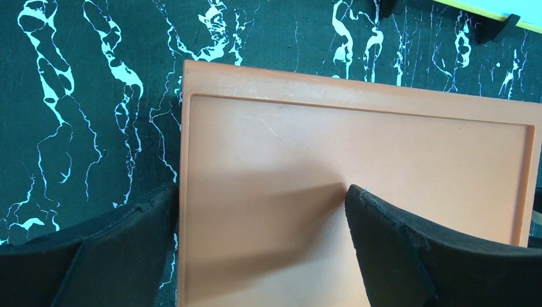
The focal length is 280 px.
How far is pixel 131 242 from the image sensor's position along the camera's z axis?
3.72 inches

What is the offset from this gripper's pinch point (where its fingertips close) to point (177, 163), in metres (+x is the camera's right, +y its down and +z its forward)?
(-0.082, -0.011, 0.114)

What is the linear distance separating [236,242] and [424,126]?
0.123 metres

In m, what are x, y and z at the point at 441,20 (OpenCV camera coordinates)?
(0.211, -0.163, 0.328)

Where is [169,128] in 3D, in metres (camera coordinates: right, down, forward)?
(-0.091, -0.026, 0.258)

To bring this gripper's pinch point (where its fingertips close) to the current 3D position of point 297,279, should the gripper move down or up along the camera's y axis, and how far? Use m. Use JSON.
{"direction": "down", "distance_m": 0.049}

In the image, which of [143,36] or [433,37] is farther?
[433,37]

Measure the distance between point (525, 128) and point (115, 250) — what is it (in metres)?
0.243

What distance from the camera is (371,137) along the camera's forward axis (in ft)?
0.488

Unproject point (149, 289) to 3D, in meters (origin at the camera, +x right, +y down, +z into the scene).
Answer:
(-0.047, 0.054, 0.110)

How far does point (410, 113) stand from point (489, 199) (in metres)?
0.092

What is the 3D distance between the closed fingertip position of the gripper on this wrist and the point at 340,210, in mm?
45

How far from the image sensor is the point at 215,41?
261 mm

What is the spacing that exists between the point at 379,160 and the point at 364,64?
191 mm

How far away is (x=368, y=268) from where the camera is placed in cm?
11.7

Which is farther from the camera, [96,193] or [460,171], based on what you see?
[96,193]

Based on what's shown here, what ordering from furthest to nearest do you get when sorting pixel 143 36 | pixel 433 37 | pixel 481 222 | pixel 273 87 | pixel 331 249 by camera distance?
pixel 433 37, pixel 143 36, pixel 481 222, pixel 331 249, pixel 273 87

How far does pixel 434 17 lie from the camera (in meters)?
0.325

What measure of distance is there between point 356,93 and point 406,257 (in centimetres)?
8.4

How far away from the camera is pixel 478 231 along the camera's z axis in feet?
0.597

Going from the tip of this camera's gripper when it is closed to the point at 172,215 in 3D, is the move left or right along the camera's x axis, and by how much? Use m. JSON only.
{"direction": "left", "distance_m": 0.044}

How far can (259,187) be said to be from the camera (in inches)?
5.40

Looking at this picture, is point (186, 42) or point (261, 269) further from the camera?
point (186, 42)

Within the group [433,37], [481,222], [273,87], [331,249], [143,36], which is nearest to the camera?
[273,87]

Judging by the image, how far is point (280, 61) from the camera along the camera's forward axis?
0.280 meters

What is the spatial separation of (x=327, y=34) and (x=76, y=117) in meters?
0.254

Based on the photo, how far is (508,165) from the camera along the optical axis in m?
0.181
